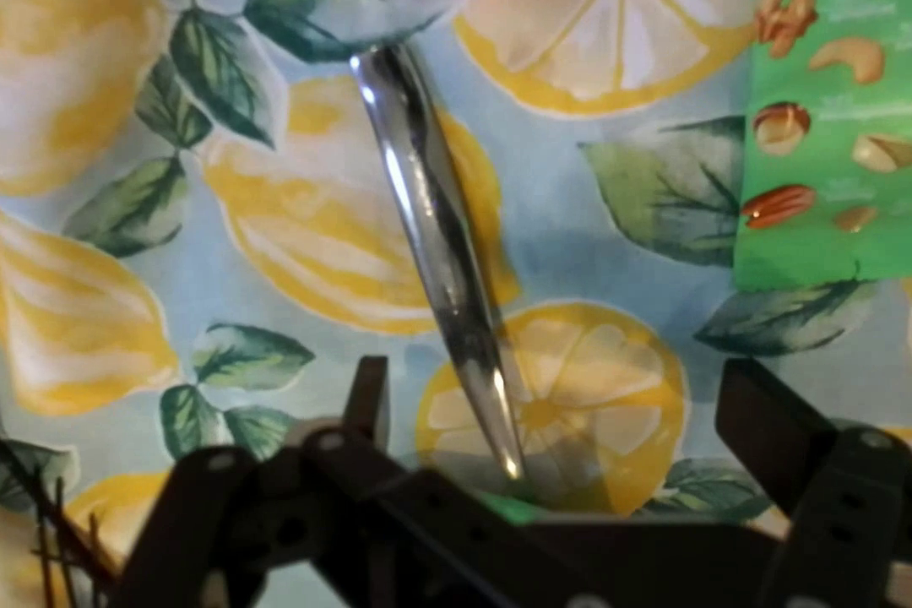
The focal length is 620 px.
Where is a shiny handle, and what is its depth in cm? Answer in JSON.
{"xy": [415, 150], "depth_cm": 15.3}
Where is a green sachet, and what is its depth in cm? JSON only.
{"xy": [861, 153], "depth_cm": 13.1}
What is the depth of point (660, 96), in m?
0.142
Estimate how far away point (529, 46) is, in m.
0.143
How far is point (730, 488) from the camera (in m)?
0.177
